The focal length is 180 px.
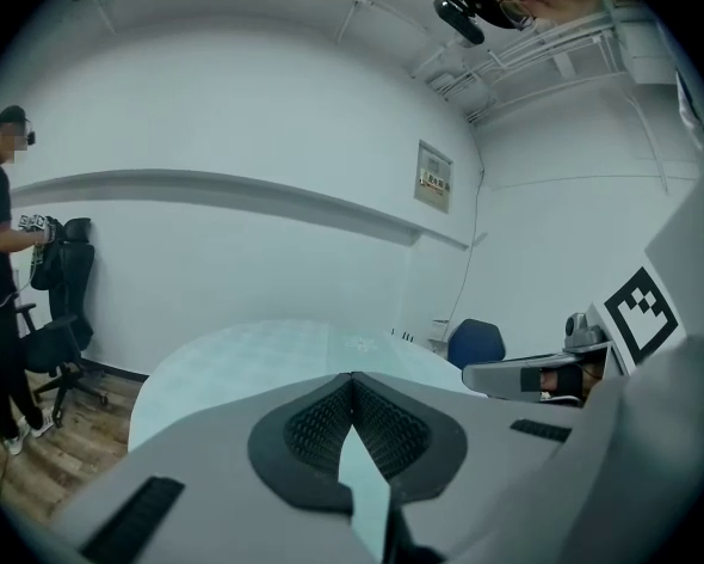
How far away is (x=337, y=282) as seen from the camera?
1.283m

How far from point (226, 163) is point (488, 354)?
80.49 inches

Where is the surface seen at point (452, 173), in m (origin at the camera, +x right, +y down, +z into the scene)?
(0.937, -1.000, 1.413)

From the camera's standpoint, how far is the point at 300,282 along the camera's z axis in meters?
1.175

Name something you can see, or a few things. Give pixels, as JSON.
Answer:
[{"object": "black office chair", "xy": [65, 306]}]

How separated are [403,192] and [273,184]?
885 mm

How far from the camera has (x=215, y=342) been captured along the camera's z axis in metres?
0.501

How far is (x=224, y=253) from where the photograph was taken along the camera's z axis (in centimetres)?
95.4

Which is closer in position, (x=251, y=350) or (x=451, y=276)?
(x=251, y=350)

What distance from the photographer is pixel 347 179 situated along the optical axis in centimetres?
104.4

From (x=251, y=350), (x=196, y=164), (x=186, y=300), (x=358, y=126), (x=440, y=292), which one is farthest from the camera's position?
(x=440, y=292)

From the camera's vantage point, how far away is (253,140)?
2.563ft

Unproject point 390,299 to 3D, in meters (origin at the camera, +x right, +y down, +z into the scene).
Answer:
(0.329, 0.146, 1.503)

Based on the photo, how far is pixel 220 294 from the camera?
97.0cm

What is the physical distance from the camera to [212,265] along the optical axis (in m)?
0.931

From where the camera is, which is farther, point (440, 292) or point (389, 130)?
point (440, 292)

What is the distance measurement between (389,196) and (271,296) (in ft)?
3.453

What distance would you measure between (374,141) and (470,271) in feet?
4.636
